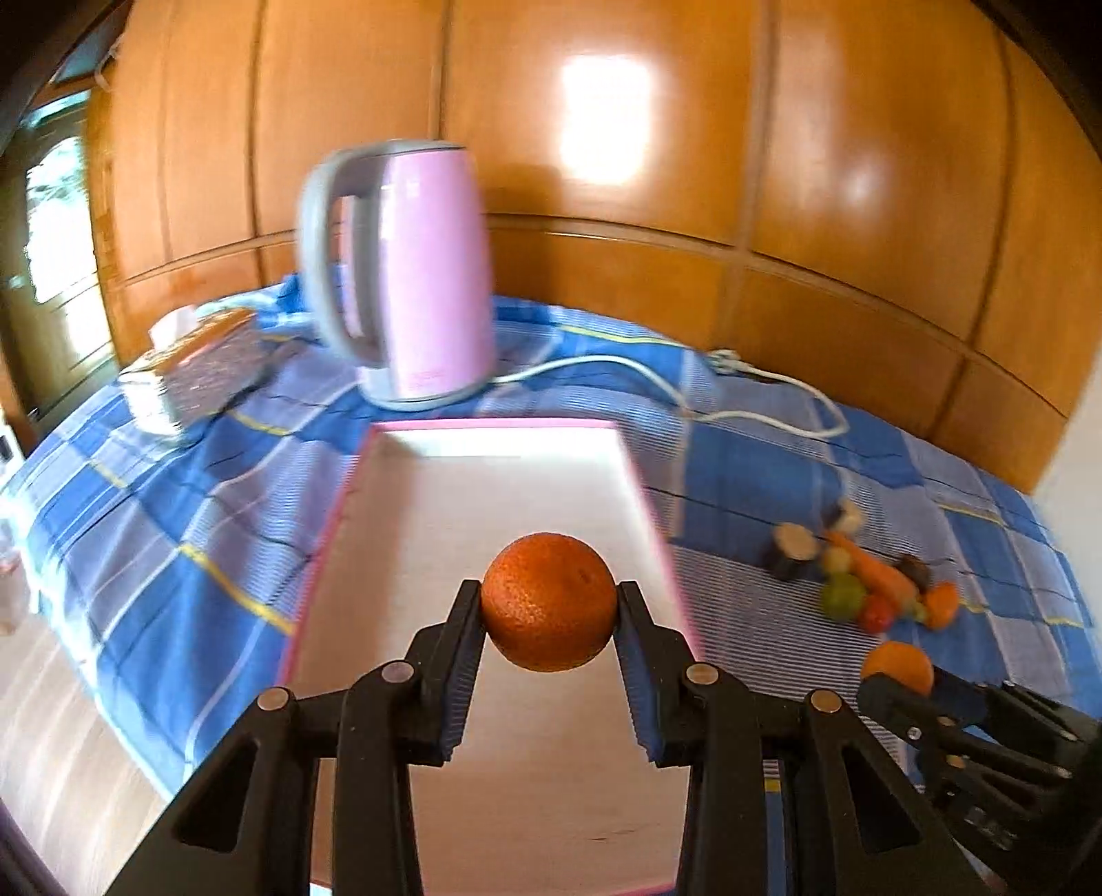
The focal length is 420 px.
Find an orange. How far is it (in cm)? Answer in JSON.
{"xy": [549, 589], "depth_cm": 10.2}
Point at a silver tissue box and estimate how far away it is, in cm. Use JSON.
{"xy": [224, 347], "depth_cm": 35.4}
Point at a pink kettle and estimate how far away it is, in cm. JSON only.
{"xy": [414, 316], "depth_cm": 32.2}
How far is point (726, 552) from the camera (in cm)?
27.5
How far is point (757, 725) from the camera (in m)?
0.061
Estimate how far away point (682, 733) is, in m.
0.066
